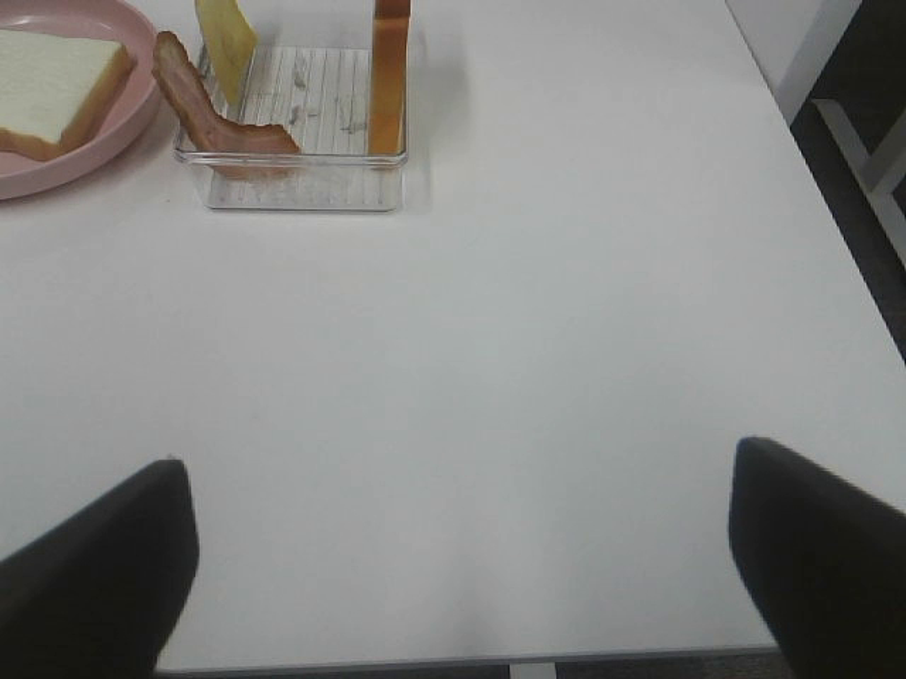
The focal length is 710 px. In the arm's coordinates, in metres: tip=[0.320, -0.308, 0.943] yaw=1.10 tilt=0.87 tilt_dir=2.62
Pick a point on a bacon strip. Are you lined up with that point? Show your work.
Bacon strip: at (213, 133)
Where the gripper would land if lowered vertically: (411, 626)
Offset right in the picture ≈ -0.127 m
Offset up in the picture ≈ 0.273 m
Picture right, in the arm's axes = (cos(yaw), sin(yaw)) = (cos(1.10), sin(1.10)) = (0.454, 0.891)
Picture up, in the arm's axes = (-sin(yaw), cos(yaw)) = (-0.891, 0.454)
Move = offset right × picture right + offset up × picture up = -0.127 × (0.454, 0.891) + 0.273 × (-0.891, 0.454) = (-0.301, 0.011) m
Goal = tip + move = (0.320, -0.308) + (-0.301, 0.011) = (0.019, -0.297) m
Distance to move = √((-0.301)² + 0.011²) = 0.301 m
Lined up (within 0.02 m)? 0.301 ≥ 0.02, so no
